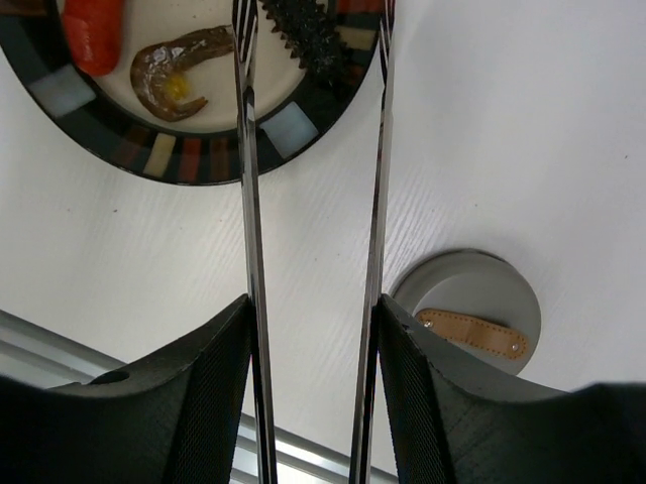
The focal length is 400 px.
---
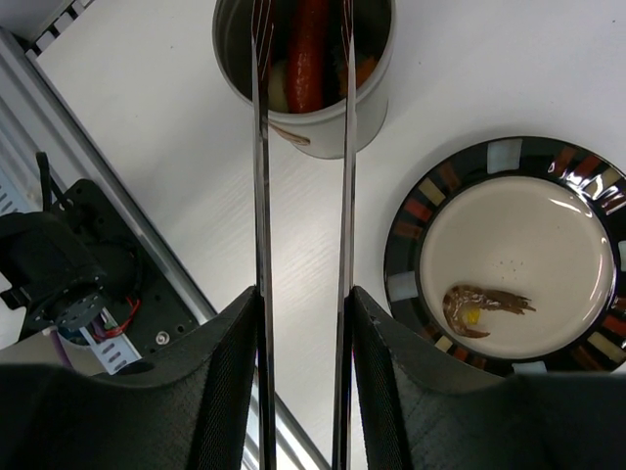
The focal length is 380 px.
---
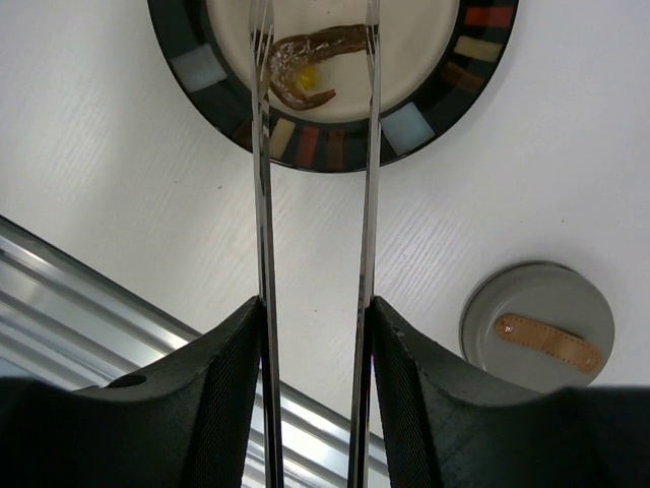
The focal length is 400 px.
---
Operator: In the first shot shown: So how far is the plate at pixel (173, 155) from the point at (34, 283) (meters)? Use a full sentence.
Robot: The distance separating the plate at pixel (173, 155) and the point at (34, 283) is roughly 0.146 m.
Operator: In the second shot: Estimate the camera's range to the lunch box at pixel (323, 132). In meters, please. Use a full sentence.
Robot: Along the camera's viewing axis, the lunch box at pixel (323, 132) is 0.250 m out.
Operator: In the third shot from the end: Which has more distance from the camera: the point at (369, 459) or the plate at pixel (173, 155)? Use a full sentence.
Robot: Measured from the camera, the farther of the plate at pixel (173, 155) and the point at (369, 459) is the point at (369, 459).
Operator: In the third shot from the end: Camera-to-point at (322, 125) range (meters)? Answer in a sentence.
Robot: The distance from the camera to the point at (322, 125) comes out to 0.237 m.
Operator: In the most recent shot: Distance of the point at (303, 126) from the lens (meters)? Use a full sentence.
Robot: The distance between the lens and the point at (303, 126) is 0.260 m.
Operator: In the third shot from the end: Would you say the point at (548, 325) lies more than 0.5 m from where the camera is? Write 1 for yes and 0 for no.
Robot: 0
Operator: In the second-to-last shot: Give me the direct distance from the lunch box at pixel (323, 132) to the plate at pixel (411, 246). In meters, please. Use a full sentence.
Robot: The distance separating the lunch box at pixel (323, 132) and the plate at pixel (411, 246) is roughly 0.141 m.
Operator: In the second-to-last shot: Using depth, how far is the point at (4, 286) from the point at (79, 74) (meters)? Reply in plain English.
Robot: Straight-line distance, the point at (4, 286) to the point at (79, 74): 0.262 m.
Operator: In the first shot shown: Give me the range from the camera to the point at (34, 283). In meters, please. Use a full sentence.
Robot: From the look of it, the point at (34, 283) is 0.281 m from the camera.
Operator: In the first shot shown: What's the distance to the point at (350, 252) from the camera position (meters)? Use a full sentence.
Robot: In camera coordinates, the point at (350, 252) has a depth of 0.282 m.
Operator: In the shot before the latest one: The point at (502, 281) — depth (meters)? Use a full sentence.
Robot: From the lens, the point at (502, 281) is about 0.338 m away.
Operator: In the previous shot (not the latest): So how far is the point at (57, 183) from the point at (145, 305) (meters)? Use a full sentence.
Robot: A straight line from the point at (57, 183) to the point at (145, 305) would be 0.166 m long.
